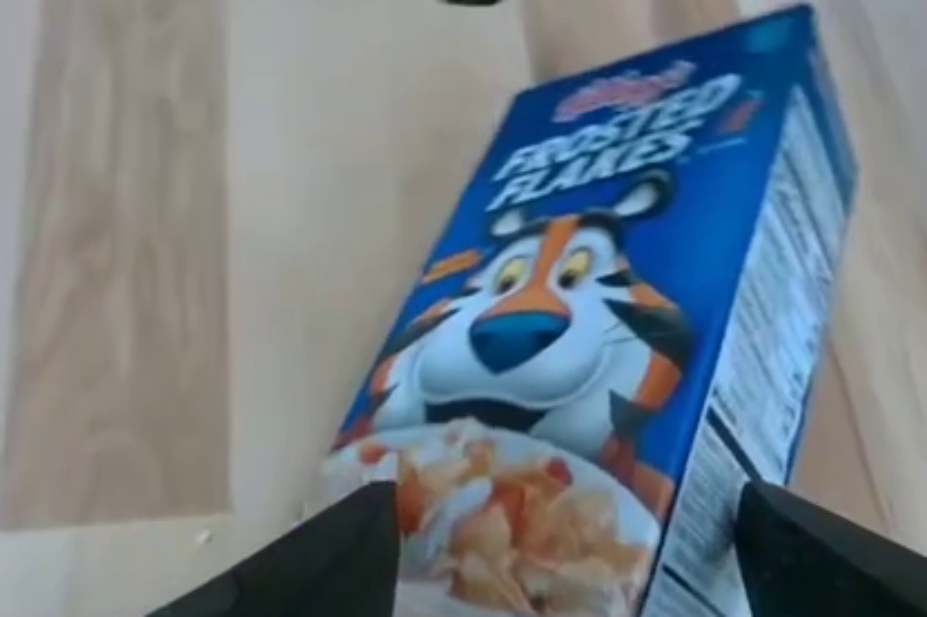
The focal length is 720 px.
Looking at this photo, what's the depth of the box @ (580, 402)? Roughly is fine. Use a full sentence.
=> The box appears at a camera distance of 11 centimeters.
